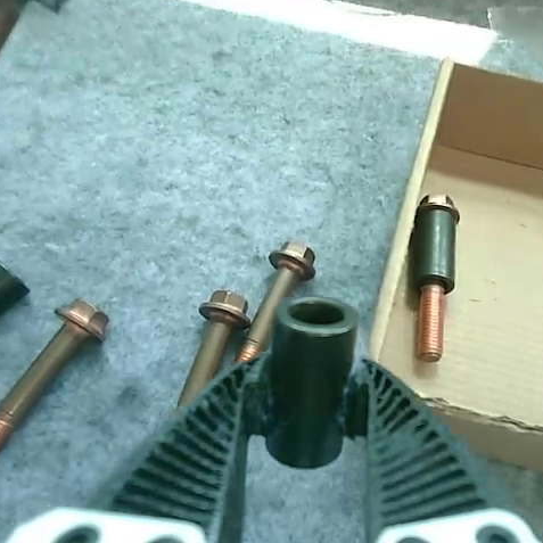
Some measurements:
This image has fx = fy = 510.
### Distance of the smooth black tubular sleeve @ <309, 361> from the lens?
Maybe 0.103 metres.

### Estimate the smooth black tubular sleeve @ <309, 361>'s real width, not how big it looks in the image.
I'd estimate 0.016 metres.

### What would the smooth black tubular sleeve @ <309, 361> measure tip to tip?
Around 0.037 metres, longest side.

